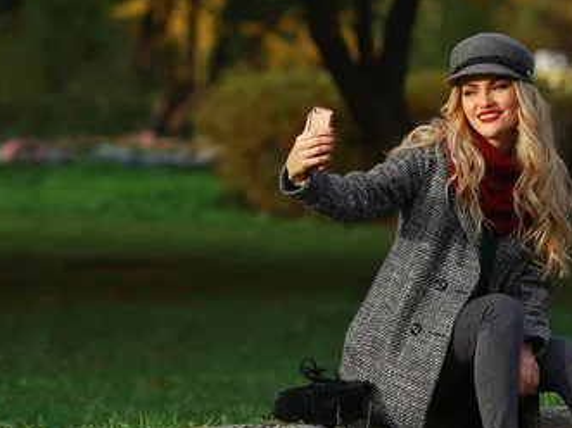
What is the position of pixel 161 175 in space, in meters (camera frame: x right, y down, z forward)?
(-1.58, -0.49, 35.53)

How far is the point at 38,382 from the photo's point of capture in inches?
429

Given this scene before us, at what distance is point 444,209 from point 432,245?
10cm

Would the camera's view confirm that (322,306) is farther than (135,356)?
Yes

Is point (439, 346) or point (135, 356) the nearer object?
point (439, 346)

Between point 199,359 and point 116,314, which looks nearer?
point 199,359

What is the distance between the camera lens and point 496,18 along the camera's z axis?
5801cm

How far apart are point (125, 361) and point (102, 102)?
36794 millimetres

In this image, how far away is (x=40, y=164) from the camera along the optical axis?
39674 mm

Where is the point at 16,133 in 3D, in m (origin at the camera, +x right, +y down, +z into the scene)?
(-4.82, -1.44, 50.00)

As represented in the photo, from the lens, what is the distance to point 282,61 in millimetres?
56455

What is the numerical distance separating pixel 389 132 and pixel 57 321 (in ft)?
15.1

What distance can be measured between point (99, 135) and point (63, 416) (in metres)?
39.2

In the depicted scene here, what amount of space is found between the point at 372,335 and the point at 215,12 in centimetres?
4112

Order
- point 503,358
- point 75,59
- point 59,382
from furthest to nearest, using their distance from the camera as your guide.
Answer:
point 75,59, point 59,382, point 503,358

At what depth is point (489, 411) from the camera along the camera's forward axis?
7151 mm

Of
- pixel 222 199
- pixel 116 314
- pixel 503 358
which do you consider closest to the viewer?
pixel 503 358

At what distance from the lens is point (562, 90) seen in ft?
89.4

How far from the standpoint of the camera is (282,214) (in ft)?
85.2

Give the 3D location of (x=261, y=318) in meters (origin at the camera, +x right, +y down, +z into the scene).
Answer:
(-0.12, 0.53, 14.17)

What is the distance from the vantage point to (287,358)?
11.9m

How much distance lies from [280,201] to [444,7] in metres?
31.9

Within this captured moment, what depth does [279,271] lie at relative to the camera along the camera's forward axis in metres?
18.2
